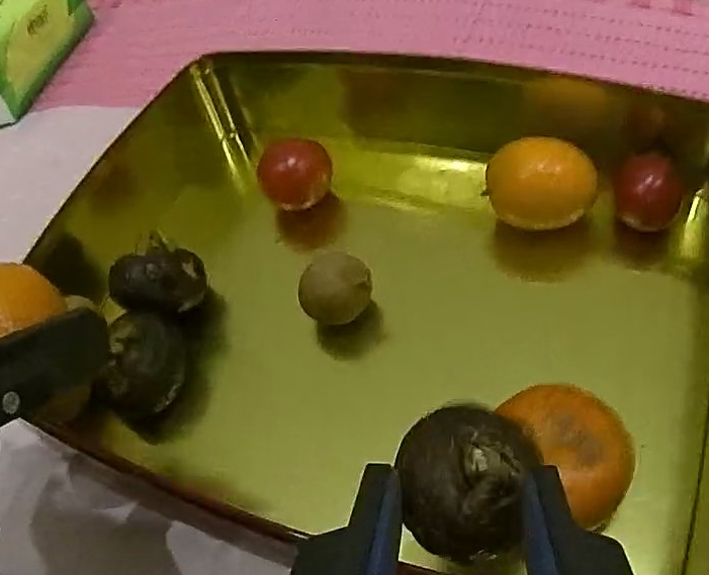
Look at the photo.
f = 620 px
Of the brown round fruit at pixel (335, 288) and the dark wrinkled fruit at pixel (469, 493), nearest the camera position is the dark wrinkled fruit.
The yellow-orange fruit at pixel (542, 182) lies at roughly 0.206 meters from the camera.
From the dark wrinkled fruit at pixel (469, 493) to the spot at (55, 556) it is 0.165 meters.
